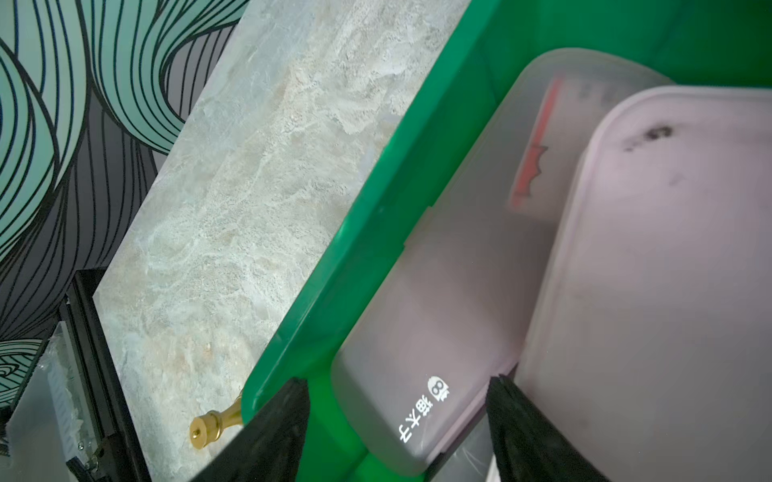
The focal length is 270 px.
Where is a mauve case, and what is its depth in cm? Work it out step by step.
Location: (450, 293)
Edge pixels: (370, 451), (611, 56)
Size in pixels = √((611 - 370)² + (451 - 56)²) = 463 px
Real size ≈ 21.6 cm
Depth = focal length × real size / size in pixels = 270 × 21.6 / 463 = 12.6 cm
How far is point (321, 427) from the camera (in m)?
0.144
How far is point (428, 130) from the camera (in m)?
0.112
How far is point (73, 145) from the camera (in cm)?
28.4
